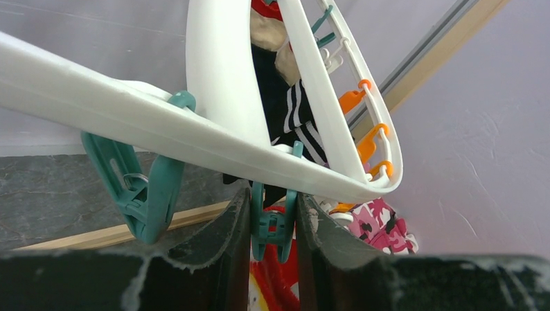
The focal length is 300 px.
<question>Order the teal clip at (x=265, y=232) and the surface at (x=169, y=82) by distance to the camera: which is closest?</question>
<answer>the teal clip at (x=265, y=232)</answer>
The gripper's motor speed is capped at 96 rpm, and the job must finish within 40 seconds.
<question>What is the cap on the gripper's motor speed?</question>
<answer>The gripper's motor speed is capped at 96 rpm.</answer>
<question>How much more distant than the surface at (x=33, y=5) is the surface at (x=171, y=29)?</question>
<answer>85 mm</answer>
<question>Need to know the nearer one: the surface at (x=477, y=262) or the surface at (x=527, y=65).</question>
<answer>the surface at (x=477, y=262)</answer>
<question>Which has more distance from the camera: the surface at (x=323, y=75) or the surface at (x=422, y=246)?</question>
<answer>the surface at (x=422, y=246)</answer>
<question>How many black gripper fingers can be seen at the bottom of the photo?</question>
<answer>Two fingers.</answer>
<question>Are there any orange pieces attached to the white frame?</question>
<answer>Yes, there are orange pieces along the right side of the white frame.</answer>
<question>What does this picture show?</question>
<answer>A black gripper is at a teal clip on a white plastic hanging frame, with more clips and colourful fabric items around it.</answer>
